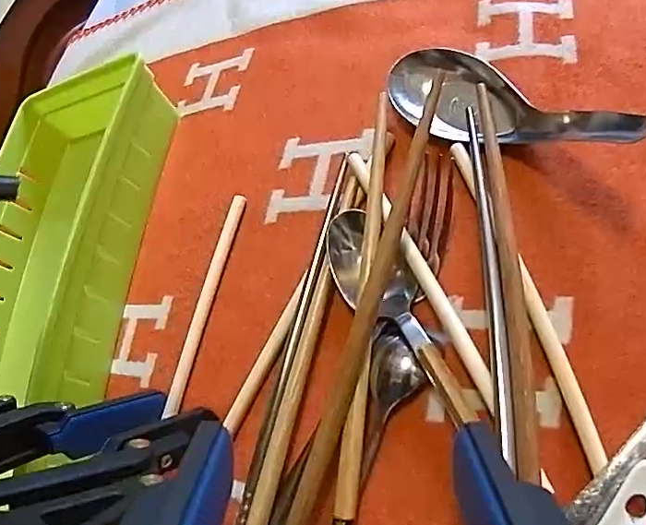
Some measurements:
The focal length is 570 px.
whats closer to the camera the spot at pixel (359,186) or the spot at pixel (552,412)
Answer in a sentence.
The spot at pixel (552,412) is nearer.
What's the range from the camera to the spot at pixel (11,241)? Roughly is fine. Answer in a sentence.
I'd say 32 cm.
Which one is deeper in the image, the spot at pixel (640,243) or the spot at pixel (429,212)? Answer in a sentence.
I'd go with the spot at pixel (429,212).
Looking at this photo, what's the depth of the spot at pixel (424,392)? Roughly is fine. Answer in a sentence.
The depth is 19 cm.
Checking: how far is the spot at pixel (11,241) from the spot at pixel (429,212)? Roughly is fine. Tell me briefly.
Roughly 26 cm.
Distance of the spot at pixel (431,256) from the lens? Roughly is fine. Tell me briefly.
About 20 cm.
